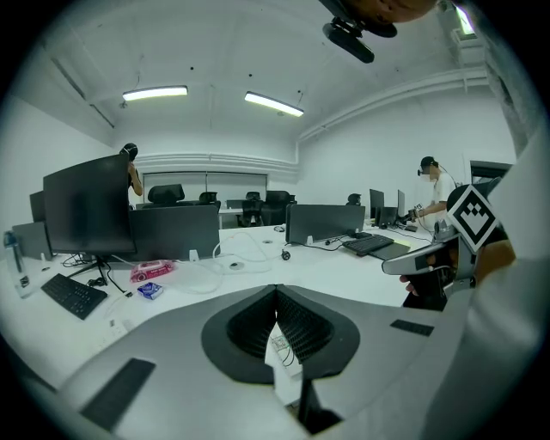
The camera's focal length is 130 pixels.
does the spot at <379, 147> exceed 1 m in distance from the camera Yes
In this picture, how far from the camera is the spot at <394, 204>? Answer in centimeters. 168 cm
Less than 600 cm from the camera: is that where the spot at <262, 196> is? Yes
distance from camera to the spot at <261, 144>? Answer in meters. 3.14 m
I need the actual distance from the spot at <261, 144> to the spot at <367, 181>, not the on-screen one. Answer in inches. 105 in
